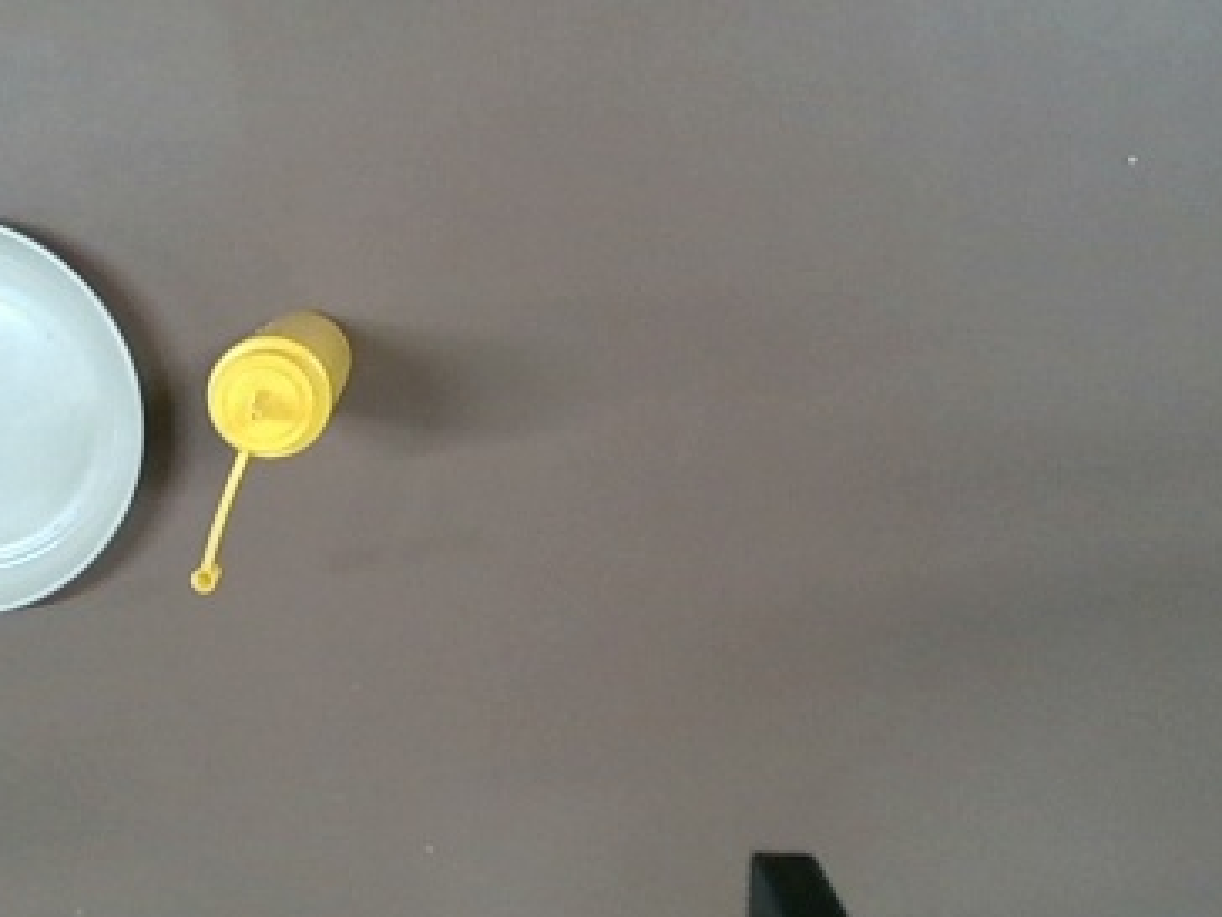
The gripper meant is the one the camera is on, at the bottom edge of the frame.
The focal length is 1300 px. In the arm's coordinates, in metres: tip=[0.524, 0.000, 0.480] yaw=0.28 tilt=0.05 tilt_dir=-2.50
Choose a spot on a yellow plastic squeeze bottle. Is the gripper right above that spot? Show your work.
Yellow plastic squeeze bottle: at (280, 384)
Where the gripper would land: (478, 400)
Error right in the picture ≈ -0.070 m
Error up in the picture ≈ 0.025 m
Picture right, in the arm's axes = (cos(yaw), sin(yaw)) = (cos(0.28), sin(0.28)) = (0.961, 0.276)
Picture up, in the arm's axes = (-sin(yaw), cos(yaw)) = (-0.276, 0.961)
Move = error right × picture right + error up × picture up = -0.070 × (0.961, 0.276) + 0.025 × (-0.276, 0.961) = (-0.074, 0.005) m
Goal = tip + move = (0.524, 0.000) + (-0.074, 0.005) = (0.450, 0.005) m
Distance to move = √((-0.074)² + 0.005²) = 0.074 m
Lined up (within 0.02 m)? 0.074 ≥ 0.02, so no
